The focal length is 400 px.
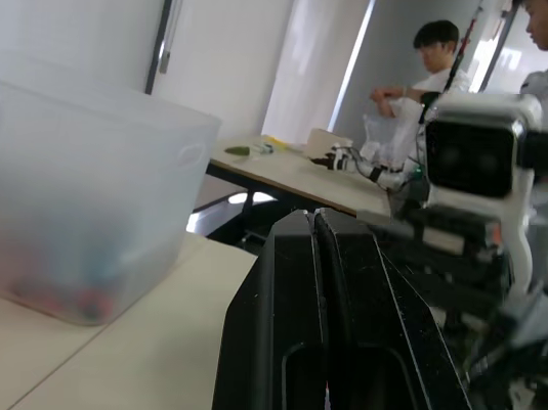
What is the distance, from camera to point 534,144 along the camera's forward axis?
0.170 meters

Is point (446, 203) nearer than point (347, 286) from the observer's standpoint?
No

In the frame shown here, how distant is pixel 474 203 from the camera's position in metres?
0.191

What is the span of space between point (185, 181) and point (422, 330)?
46.1cm

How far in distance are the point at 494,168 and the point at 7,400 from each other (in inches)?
15.08

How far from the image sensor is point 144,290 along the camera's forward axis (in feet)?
1.660

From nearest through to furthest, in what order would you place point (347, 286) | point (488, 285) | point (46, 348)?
point (347, 286) → point (488, 285) → point (46, 348)

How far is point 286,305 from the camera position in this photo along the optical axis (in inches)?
2.42

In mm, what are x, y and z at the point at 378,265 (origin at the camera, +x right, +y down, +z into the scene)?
(18, 10, 69)

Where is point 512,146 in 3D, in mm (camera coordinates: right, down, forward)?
(103, -25, 171)

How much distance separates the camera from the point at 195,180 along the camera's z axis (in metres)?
0.534

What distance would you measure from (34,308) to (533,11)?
1252 millimetres

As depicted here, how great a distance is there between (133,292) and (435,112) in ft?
1.303

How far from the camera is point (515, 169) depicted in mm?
174

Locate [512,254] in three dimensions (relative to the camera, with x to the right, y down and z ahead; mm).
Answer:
(115, 24, 193)

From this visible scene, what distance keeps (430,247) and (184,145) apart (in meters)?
0.330

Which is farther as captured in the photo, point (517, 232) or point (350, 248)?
point (517, 232)

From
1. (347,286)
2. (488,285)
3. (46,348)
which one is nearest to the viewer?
(347,286)

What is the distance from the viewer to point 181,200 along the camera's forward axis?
50.9 cm

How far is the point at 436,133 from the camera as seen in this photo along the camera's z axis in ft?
0.620

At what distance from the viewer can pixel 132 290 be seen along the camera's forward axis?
467 millimetres

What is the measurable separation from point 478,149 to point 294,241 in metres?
0.142

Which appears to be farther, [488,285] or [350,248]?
[488,285]
